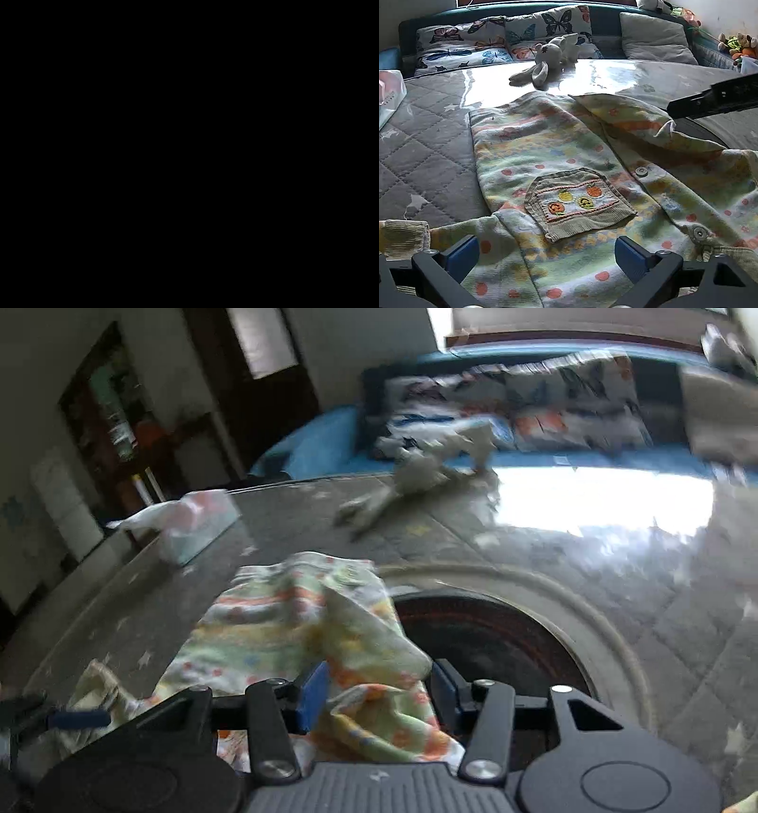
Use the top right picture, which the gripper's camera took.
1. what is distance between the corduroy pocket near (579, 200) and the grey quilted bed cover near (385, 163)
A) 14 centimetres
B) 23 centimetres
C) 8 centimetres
B
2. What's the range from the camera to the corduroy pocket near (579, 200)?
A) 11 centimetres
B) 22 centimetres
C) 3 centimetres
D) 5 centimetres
B
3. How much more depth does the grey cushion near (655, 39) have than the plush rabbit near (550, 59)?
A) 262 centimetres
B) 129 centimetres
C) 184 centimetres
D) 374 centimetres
B
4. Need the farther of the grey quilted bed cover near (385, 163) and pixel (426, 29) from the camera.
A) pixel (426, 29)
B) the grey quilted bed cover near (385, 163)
A
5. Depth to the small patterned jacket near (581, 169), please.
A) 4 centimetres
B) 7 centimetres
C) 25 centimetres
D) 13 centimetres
C
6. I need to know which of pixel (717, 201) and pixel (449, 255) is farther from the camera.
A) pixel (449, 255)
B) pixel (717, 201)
B
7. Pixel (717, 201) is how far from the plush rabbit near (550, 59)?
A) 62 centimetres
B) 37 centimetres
B
